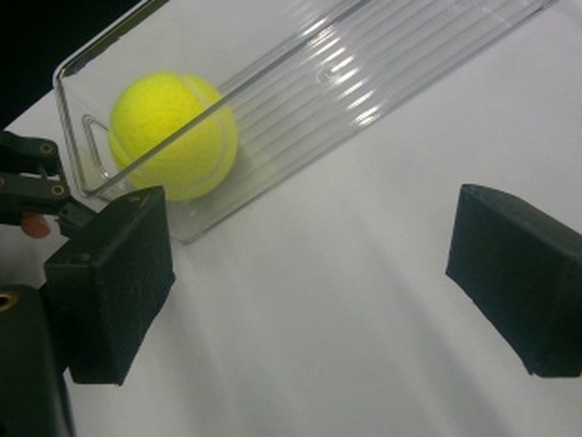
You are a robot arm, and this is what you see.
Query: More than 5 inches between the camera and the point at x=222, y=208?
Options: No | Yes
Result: Yes
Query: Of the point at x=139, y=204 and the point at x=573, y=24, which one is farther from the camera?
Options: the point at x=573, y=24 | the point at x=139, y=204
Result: the point at x=573, y=24
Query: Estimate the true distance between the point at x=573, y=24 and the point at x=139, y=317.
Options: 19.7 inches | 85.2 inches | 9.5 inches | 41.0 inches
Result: 9.5 inches
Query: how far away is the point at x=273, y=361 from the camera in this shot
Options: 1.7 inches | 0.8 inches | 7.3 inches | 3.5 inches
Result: 7.3 inches
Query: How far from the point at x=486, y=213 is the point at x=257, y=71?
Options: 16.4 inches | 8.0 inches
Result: 8.0 inches
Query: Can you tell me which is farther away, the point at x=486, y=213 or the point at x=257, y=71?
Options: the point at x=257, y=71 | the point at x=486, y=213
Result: the point at x=257, y=71
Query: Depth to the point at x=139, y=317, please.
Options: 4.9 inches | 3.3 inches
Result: 3.3 inches
